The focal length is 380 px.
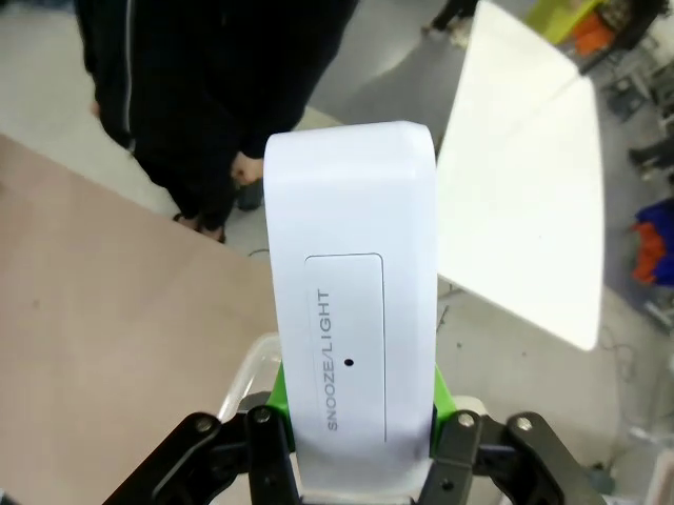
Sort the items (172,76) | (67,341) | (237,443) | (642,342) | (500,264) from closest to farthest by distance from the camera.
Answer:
(237,443), (172,76), (67,341), (500,264), (642,342)

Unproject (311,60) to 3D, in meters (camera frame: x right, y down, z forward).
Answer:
(-0.036, -0.278, 0.482)

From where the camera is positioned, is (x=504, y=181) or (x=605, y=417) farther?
(x=605, y=417)

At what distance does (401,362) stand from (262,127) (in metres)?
0.601

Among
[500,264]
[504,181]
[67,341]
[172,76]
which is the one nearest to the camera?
[172,76]

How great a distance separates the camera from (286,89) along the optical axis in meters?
0.537

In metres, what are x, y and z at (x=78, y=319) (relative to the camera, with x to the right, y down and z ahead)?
(-0.426, 0.097, 0.525)

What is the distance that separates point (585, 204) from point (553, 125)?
0.894 feet

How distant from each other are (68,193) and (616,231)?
3.221 meters

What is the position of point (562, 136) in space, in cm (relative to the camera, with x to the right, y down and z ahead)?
(71.8, -39.5, 102.6)

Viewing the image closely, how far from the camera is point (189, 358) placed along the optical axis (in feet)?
1.855

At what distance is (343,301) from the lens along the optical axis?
98mm

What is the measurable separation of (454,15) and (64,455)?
9.611 feet

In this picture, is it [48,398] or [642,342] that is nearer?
[48,398]

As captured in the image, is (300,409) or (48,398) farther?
(48,398)

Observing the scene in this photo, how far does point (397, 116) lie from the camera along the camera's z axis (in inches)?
79.82

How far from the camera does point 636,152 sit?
2861 mm

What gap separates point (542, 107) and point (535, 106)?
0.038 meters

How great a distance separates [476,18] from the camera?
1.087m

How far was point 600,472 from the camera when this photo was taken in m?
1.725

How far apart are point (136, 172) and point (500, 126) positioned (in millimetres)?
1425

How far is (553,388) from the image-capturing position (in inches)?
71.15

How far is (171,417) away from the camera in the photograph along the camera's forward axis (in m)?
0.530
